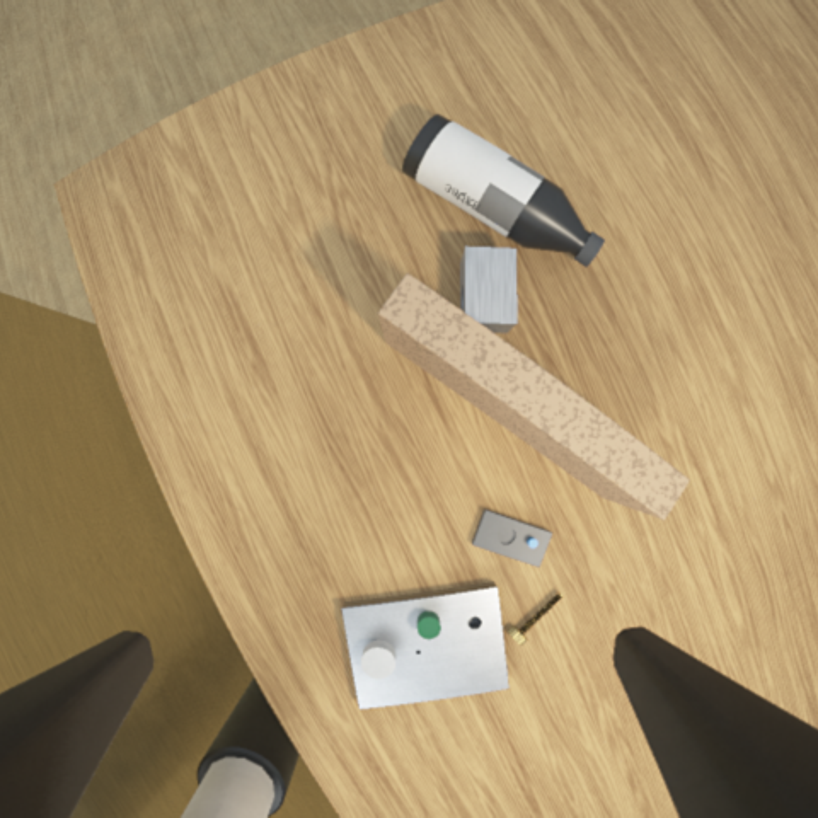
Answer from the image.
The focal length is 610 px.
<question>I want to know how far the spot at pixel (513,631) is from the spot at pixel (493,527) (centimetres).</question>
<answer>Approx. 9.6 cm</answer>
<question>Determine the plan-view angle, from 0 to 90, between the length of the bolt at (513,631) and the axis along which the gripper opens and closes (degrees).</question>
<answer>Approx. 43°</answer>
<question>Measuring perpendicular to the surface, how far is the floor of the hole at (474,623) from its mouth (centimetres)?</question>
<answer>Approx. 1.8 cm</answer>
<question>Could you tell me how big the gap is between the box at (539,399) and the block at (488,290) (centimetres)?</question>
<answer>Approx. 1.3 cm</answer>
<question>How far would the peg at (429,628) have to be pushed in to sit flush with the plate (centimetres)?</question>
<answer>Approx. 1.9 cm</answer>
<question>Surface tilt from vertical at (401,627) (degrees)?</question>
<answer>Approx. 90°</answer>
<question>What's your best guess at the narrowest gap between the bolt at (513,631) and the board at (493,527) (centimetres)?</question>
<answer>Approx. 3.0 cm</answer>
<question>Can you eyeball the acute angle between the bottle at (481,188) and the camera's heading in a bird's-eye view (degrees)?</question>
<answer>Approx. 53°</answer>
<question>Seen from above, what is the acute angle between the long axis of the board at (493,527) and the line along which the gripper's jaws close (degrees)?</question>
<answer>Approx. 21°</answer>
